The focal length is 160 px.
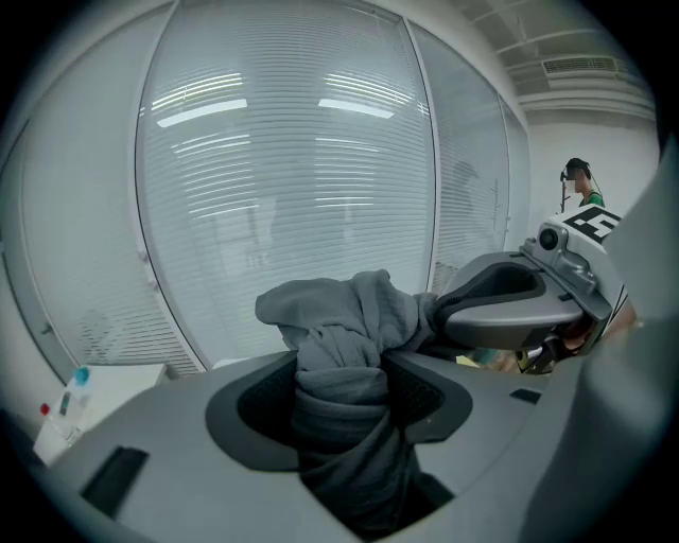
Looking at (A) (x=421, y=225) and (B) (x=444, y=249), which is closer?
(A) (x=421, y=225)

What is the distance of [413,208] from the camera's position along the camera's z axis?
60.8cm

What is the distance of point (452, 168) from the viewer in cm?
60.3

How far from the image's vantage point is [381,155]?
486mm

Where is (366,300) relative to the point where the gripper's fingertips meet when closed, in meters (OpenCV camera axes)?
(0.011, -0.033, 0.000)

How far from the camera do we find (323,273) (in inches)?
22.32

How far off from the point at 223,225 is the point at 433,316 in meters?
0.529

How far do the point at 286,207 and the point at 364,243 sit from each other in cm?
29.9

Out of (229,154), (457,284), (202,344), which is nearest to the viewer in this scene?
(457,284)

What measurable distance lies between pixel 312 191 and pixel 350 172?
0.476ft

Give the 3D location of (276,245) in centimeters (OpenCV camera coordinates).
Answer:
(-19.5, -8.3, 47.8)

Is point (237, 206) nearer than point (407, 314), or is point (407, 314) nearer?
point (407, 314)

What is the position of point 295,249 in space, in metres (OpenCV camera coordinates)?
(-0.140, -0.072, 0.504)

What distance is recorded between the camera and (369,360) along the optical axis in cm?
9.7

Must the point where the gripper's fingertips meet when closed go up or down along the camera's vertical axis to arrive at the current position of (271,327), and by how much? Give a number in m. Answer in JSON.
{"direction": "down", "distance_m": 0.159}

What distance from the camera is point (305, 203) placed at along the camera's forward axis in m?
0.464

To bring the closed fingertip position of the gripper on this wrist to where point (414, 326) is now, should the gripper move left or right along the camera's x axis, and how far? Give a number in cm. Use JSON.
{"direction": "right", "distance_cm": 4.7}

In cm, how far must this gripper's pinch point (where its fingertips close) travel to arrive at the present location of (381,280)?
5.3

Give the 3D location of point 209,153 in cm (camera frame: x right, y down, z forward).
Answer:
(-36.1, -33.3, 31.1)

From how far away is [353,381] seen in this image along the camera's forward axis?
0.087 meters

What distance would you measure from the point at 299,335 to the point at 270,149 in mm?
505

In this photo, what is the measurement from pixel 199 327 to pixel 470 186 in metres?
1.447

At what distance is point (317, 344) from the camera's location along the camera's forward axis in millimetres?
99

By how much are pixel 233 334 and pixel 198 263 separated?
0.963 ft

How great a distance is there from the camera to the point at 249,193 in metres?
0.397

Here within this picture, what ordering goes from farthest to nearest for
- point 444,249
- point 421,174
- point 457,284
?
point 444,249, point 421,174, point 457,284

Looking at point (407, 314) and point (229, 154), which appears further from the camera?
point (229, 154)
